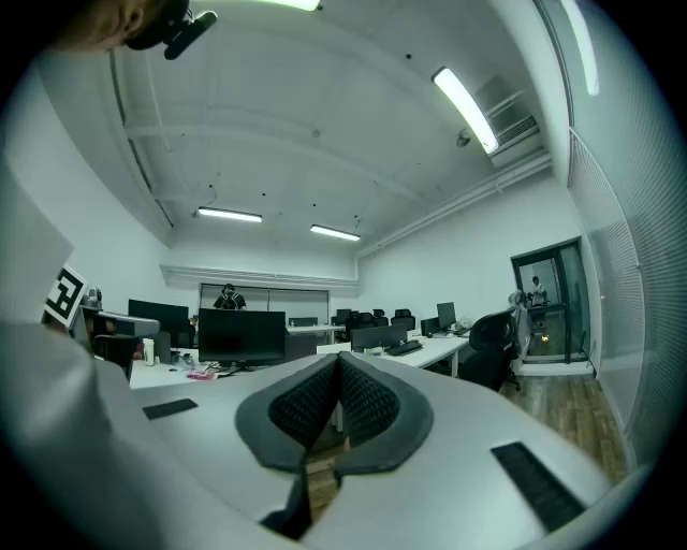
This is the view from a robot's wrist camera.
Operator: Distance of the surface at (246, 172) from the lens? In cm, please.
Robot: 232
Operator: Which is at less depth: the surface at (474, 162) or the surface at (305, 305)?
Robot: surface at (474, 162)
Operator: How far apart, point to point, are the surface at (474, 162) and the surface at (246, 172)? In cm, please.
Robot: 398
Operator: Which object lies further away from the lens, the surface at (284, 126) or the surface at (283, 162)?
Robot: surface at (283, 162)
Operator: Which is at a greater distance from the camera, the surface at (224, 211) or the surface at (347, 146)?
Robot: surface at (224, 211)
